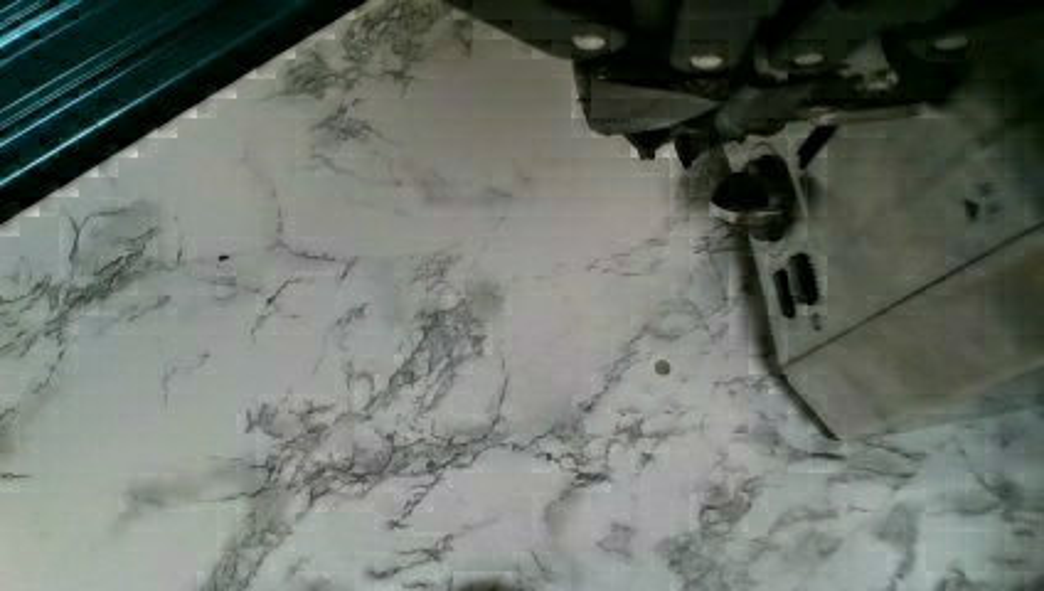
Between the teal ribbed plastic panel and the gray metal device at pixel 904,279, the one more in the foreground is the gray metal device.
